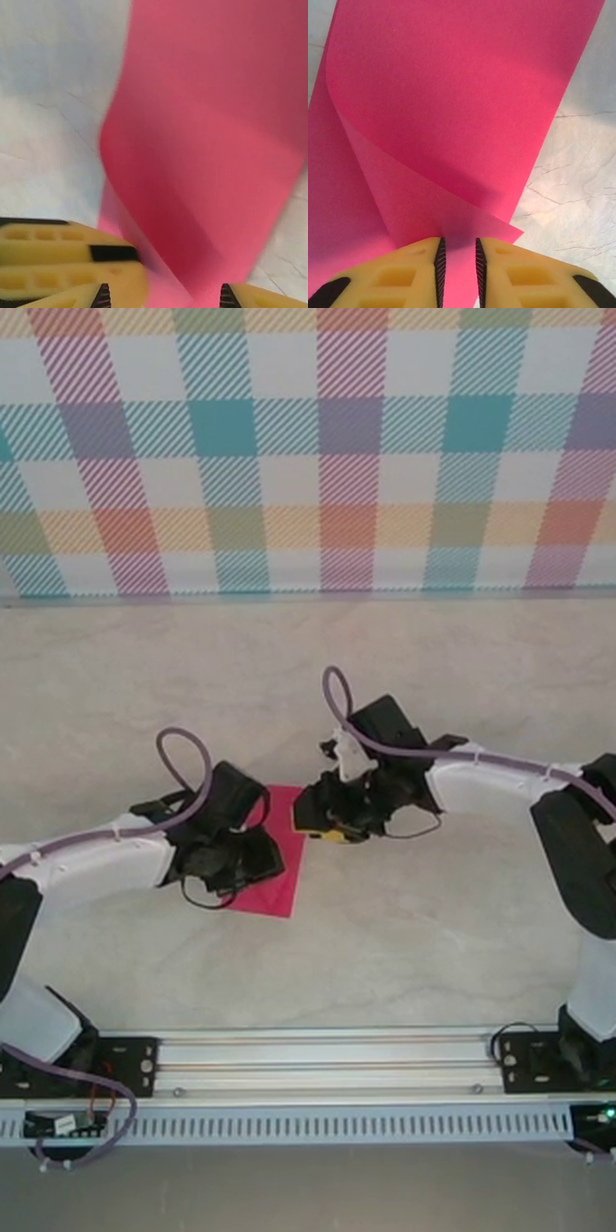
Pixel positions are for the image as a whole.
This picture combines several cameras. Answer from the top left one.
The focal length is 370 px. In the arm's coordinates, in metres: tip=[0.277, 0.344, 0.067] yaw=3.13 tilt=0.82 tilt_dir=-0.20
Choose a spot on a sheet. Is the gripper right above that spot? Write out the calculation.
Sheet: at (238, 105)
Going straight down, the gripper lands at: (278, 228)
Error right in the picture ≈ -0.018 m
Error up in the picture ≈ 0.041 m
Picture right, in the arm's axes = (cos(yaw), sin(yaw)) = (cos(3.13), sin(3.13)) = (-1.000, 0.012)
Picture up, in the arm's axes = (-sin(yaw), cos(yaw)) = (-0.012, -1.000)
Move = error right × picture right + error up × picture up = -0.018 × (-1.000, 0.012) + 0.041 × (-0.012, -1.000) = (0.018, -0.041) m
Goal = tip + move = (0.277, 0.344) + (0.018, -0.041) = (0.295, 0.303) m
Length of the move = √(0.018² + (-0.041)²) = 0.045 m
Lined up (within 0.02 m)? 0.045 ≥ 0.02, so no
